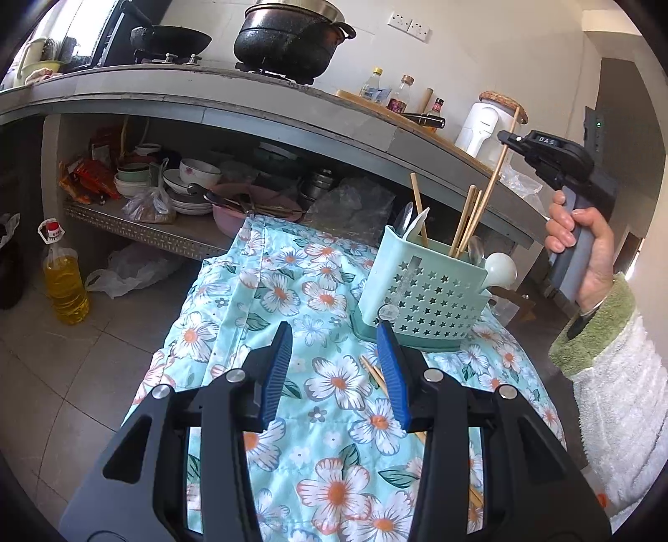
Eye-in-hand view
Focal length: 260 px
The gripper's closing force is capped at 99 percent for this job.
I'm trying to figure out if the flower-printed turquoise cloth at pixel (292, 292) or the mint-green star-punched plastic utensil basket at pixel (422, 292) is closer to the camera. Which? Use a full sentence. In this photo, of the flower-printed turquoise cloth at pixel (292, 292) and the mint-green star-punched plastic utensil basket at pixel (422, 292), the one closer to the camera is the mint-green star-punched plastic utensil basket.
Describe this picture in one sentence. In a kitchen, a light green basket of utensils sits on a flowery blue cloth in front of a gripper's two jaws, while a hand on the right holds another gripper near a pair of chopsticks.
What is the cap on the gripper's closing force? 99 percent
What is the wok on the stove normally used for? It is used for frying or stir-frying food.
